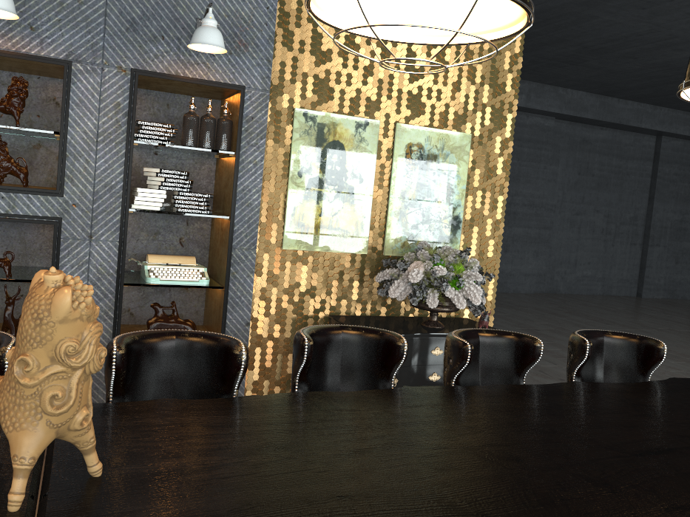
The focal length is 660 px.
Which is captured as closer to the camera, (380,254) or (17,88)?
(17,88)

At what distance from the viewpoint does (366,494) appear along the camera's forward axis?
1659 millimetres

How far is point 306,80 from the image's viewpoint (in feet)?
16.2

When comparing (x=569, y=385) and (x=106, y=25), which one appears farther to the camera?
(x=106, y=25)

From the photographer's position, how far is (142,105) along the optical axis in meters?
4.83

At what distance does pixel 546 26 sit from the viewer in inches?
361

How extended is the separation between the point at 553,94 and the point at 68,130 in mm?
11146

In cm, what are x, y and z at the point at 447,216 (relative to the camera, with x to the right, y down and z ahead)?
(86, -35, 552)

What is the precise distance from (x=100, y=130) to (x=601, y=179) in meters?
13.0

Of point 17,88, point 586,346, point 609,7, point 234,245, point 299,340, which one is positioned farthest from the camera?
point 609,7

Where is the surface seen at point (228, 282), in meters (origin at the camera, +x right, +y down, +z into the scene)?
(-0.82, 0.17, 4.63)

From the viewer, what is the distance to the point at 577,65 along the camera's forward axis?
443 inches

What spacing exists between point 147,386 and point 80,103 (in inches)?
96.2

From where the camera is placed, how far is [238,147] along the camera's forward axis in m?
4.49

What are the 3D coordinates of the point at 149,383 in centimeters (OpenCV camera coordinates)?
(-71, 46, 241)

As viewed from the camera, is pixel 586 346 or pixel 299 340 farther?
pixel 586 346

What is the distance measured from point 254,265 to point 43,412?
3253 mm

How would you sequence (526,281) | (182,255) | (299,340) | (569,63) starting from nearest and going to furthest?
1. (299,340)
2. (182,255)
3. (569,63)
4. (526,281)

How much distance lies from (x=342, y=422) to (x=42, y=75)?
3.63 metres

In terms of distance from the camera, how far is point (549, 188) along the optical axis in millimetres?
14299

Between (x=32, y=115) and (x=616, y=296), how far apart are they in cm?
1378

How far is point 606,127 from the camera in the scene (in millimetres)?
14653

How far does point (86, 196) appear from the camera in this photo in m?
4.21
